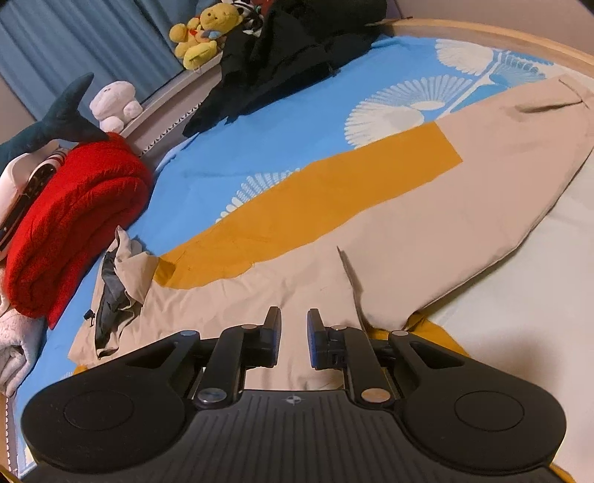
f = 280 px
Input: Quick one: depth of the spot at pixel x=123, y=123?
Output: 89.2 centimeters
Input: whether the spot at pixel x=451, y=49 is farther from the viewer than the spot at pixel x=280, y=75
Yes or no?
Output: No
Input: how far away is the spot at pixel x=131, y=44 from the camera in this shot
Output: 110.8 centimeters
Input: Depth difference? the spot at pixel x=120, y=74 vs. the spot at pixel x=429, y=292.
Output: 97.4 centimeters
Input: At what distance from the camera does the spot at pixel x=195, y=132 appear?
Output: 77.8 centimeters
